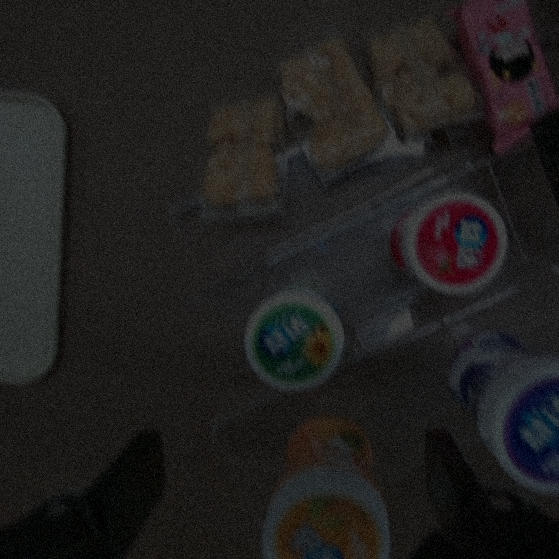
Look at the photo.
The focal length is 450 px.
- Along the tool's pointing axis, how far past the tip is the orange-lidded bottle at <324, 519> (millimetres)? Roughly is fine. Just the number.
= 28
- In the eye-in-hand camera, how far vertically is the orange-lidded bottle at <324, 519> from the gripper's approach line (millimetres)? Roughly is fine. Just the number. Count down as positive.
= 52
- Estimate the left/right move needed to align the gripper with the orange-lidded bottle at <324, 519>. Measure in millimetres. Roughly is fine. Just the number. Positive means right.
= 9
